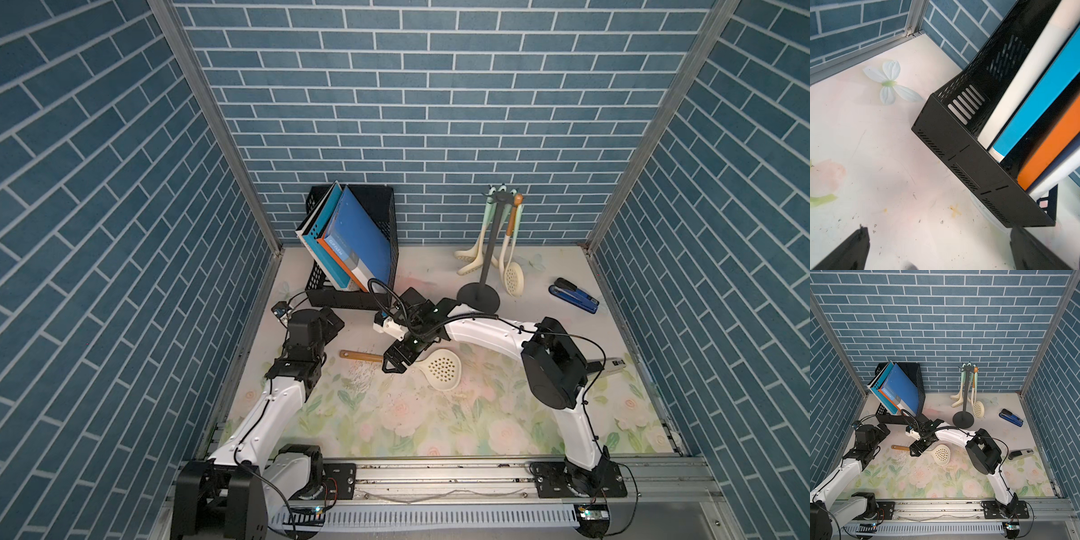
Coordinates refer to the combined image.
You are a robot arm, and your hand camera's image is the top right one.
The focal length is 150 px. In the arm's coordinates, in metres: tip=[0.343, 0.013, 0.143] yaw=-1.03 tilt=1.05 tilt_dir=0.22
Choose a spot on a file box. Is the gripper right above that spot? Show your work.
File box: pixel (956, 149)
Going straight down, the gripper lands at: (889, 231)
Error right in the picture ≈ 0.078 m
Error up in the picture ≈ 0.108 m
Picture right, in the arm's axes = (cos(yaw), sin(yaw)) = (cos(-1.03), sin(-1.03)) = (0.515, -0.857)
Picture up, in the arm's axes = (-sin(yaw), cos(yaw)) = (0.857, 0.515)
Move = error right * picture right + error up * picture up = 0.078 * (0.515, -0.857) + 0.108 * (0.857, 0.515) = (0.133, -0.011) m
Target = tip + move = (0.343, 0.013) + (0.133, -0.011) = (0.476, 0.002) m
Length of the move = sqrt(0.133^2 + (-0.011)^2) = 0.133 m
Lined up (within 0.02 m)? 0.133 >= 0.02, so no
